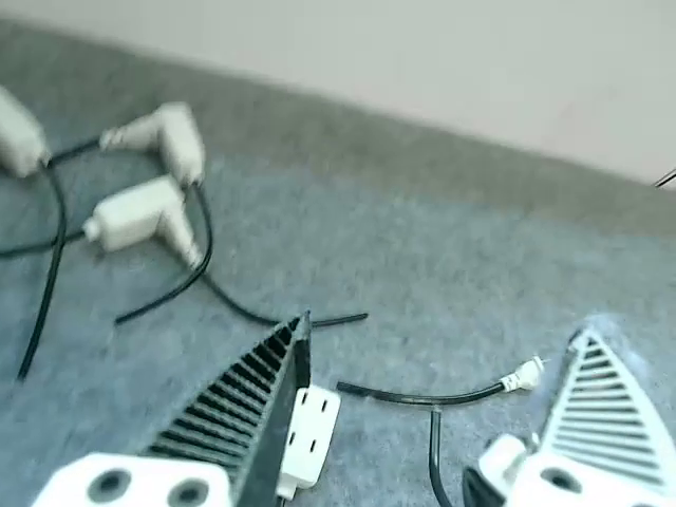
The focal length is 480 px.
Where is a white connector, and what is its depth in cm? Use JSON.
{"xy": [146, 210], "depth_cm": 29.0}
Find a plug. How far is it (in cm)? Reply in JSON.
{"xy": [526, 375], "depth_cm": 34.7}
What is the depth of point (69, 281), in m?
0.276
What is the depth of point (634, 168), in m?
0.584
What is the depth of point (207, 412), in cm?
9.0
